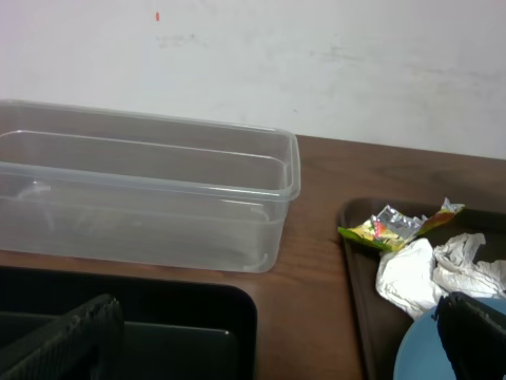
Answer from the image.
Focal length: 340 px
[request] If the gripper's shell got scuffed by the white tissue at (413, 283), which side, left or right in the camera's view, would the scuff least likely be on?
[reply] Left
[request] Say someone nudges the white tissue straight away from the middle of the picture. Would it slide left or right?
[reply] Right
